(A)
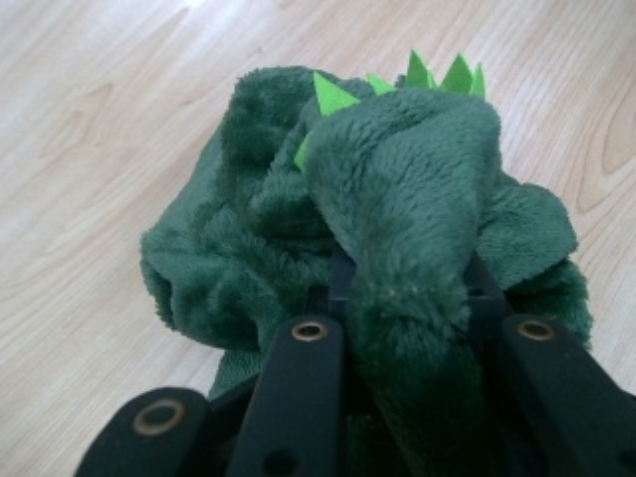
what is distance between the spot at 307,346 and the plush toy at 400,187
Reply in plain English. About 3.3 cm, straight-line.
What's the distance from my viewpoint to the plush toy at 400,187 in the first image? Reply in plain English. 7.9 cm or so.
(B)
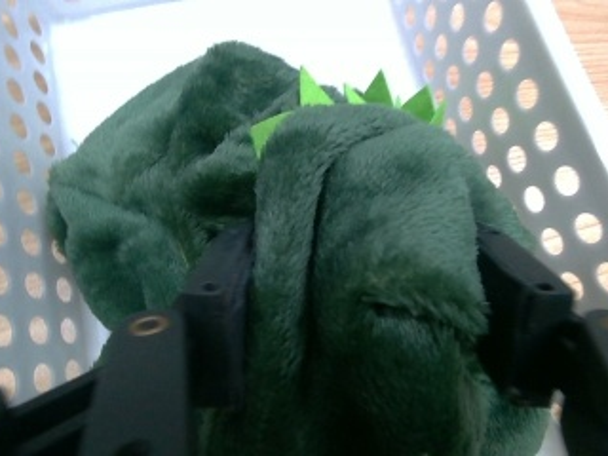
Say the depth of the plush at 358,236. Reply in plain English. 6.5 cm.
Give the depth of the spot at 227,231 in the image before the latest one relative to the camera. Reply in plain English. 12.7 cm, roughly.
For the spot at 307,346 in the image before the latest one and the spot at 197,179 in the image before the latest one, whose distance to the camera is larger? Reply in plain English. The spot at 197,179 in the image before the latest one is the farther one.
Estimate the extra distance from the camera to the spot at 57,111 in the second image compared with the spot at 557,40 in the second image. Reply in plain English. 6.4 cm.
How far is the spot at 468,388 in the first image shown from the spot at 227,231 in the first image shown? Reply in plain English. roughly 8.0 cm
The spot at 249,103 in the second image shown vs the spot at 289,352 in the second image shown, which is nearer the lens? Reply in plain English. The spot at 289,352 in the second image shown is closest.
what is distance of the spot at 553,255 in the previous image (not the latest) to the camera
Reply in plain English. That's 9.3 cm.
